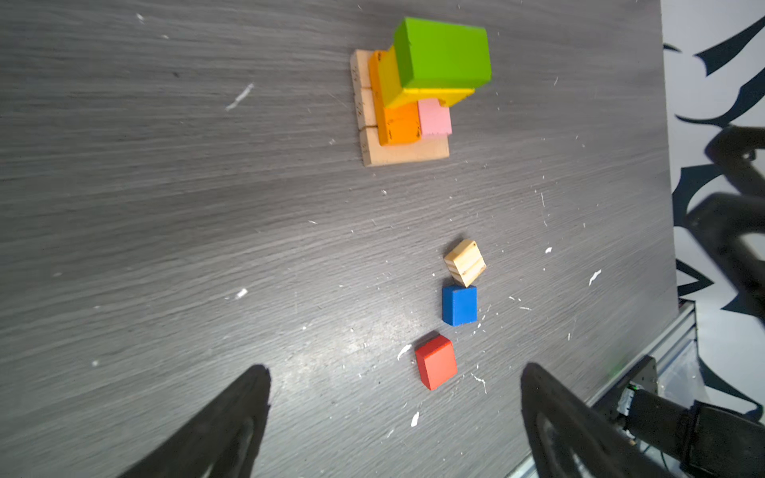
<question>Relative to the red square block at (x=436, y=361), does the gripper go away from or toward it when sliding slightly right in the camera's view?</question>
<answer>Toward</answer>
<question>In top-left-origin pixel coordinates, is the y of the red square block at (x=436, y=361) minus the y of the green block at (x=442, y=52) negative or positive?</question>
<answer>Positive</answer>
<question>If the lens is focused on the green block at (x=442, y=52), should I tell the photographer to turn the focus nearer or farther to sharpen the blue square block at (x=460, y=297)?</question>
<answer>Farther</answer>
